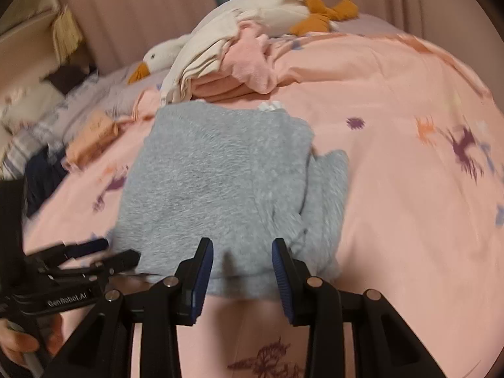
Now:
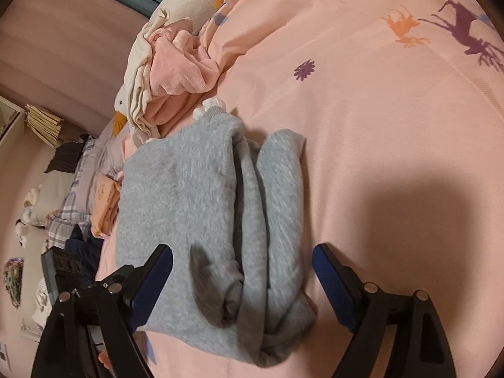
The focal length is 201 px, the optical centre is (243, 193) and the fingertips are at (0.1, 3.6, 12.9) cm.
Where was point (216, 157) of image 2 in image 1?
[301, 145]
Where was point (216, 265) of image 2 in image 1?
[289, 214]
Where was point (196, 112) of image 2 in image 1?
[263, 105]
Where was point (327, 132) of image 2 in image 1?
[364, 167]
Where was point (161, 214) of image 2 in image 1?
[220, 164]
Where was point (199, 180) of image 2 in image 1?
[274, 154]
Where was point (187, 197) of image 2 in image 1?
[258, 162]
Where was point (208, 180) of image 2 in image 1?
[292, 156]
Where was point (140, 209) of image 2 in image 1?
[187, 152]
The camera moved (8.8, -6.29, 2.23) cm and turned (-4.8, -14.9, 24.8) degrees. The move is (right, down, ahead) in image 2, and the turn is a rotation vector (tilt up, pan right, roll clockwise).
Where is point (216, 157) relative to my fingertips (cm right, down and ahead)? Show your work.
Match in image 1: (301, 145)
Lens distortion: small
Corrected for the turn = (301, 145) rotated by (4.8, 14.9, -24.8) degrees = (330, 86)
Disparity in x = 330 - 216 = 114 px
Pixels from centre = 330 - 243 = 87 px
Depth = (focal length × move right - pixels from centre × move ahead) / disparity = (201 × 8.8 - 87 × 2.23) / 114 = (1768.8 - 194.01) / 114 = 1574.79 / 114 = 13.8 cm
Right of the camera = (x - centre x) × depth / focal length = (216 - 243) × 13.8 / 201 = -1.9 cm
Down from the camera = (y - centre y) × depth / focal length = (157 - 193) × 13.8 / 201 = -2.5 cm
Offset = (right, down, depth) - fingertips = (-1.9, -2.5, 13.8) - (0.1, 3.6, 12.9) = (-2.0, -6.1, 0.9) cm
Between the fingers? no
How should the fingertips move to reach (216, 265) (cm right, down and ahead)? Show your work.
Match in image 1: (289, 214)
Lens distortion: small
Corrected for the turn = (289, 214) rotated by (4.8, 14.9, -24.8) degrees = (349, 163)
Disparity in x = 349 - 216 = 133 px
Pixels from centre = 349 - 243 = 106 px
Depth = (focal length × move right - pixels from centre × move ahead) / disparity = (201 × 8.8 - 106 × 2.23) / 133 = (1768.8 - 236.38) / 133 = 1532.42 / 133 = 11.5 cm
Right of the camera ≈ -1.6 cm
Down from the camera ≈ 4.4 cm
Offset = (right, down, depth) - fingertips = (-1.6, 4.4, 11.5) - (0.1, 3.6, 12.9) = (-1.7, 0.8, -1.4) cm
Between the fingers? yes
